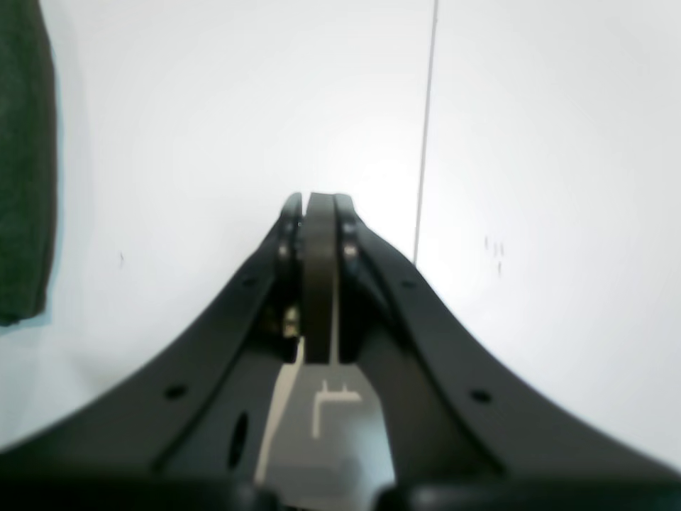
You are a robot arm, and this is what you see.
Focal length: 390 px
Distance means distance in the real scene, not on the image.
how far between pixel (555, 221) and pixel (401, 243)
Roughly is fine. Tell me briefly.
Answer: Straight-line distance, pixel (555, 221) to pixel (401, 243): 0.07 metres.
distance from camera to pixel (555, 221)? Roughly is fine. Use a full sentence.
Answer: Seen from the camera, pixel (555, 221) lies at a depth of 0.17 metres.
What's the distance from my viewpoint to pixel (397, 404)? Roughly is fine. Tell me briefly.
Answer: From the lens, pixel (397, 404) is about 0.08 metres away.
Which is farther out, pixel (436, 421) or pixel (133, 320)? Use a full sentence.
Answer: Checking pixel (436, 421) against pixel (133, 320), the farther from the camera turns out to be pixel (133, 320).
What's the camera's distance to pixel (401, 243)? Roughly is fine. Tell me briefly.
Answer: The distance between the lens and pixel (401, 243) is 0.18 metres.
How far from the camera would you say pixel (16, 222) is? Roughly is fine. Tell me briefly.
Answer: Measured from the camera, pixel (16, 222) is 0.16 metres away.
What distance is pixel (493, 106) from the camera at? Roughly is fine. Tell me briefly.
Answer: The z-distance from the camera to pixel (493, 106) is 0.18 metres.
